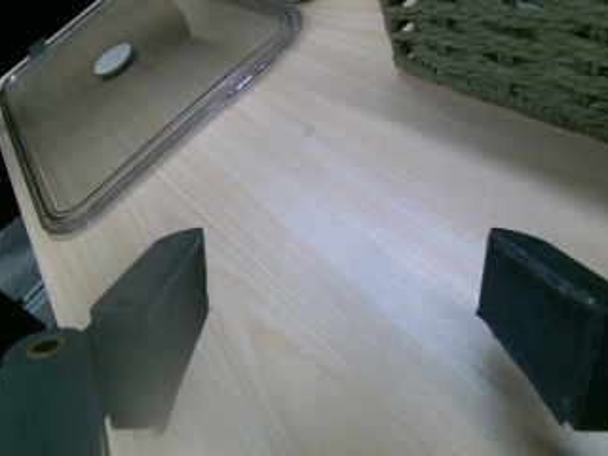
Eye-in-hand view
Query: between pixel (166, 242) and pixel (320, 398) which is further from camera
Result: Pixel (320, 398)
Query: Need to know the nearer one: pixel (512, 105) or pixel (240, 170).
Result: Pixel (512, 105)
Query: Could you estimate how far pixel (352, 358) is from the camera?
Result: 132 mm
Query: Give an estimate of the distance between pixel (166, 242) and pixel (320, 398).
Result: 72 mm
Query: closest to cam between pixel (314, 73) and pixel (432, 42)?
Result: Pixel (432, 42)
